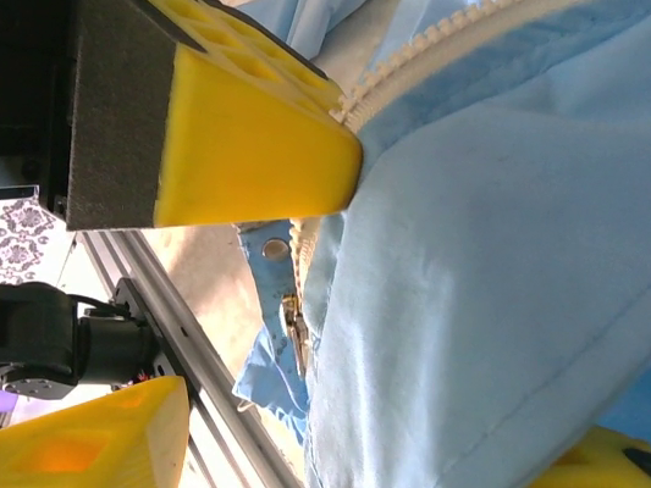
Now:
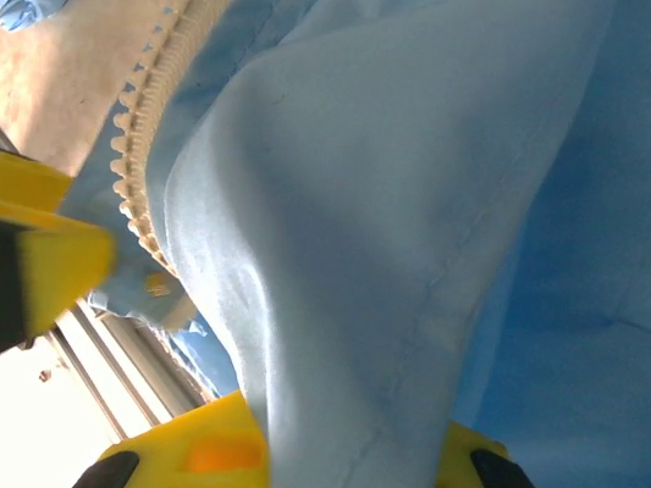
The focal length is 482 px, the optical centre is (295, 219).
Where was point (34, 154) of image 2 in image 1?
[183, 277]
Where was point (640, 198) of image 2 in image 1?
out of view
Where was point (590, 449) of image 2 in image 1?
out of view
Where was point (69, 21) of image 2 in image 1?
hidden
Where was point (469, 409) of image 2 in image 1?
out of view
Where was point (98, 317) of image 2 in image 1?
[230, 430]
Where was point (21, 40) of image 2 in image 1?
hidden
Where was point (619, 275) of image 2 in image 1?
out of view
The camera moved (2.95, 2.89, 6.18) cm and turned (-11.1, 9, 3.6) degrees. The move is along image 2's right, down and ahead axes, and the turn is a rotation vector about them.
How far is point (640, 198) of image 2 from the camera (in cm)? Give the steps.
Match in image 1: out of view, so can't triangulate
Depth by eye ≈ 14.2 cm
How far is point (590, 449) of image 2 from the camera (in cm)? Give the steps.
Match in image 1: out of view, so can't triangulate
Depth by eye ≈ 14.1 cm
